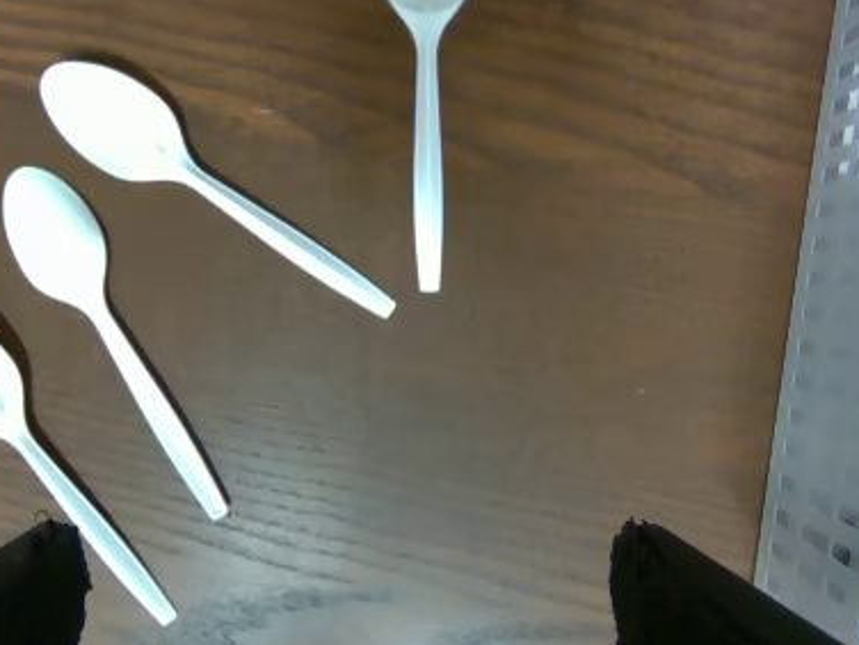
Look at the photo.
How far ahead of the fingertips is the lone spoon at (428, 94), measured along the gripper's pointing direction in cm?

23.9

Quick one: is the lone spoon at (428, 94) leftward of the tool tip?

no

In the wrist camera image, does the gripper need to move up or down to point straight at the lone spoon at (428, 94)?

up

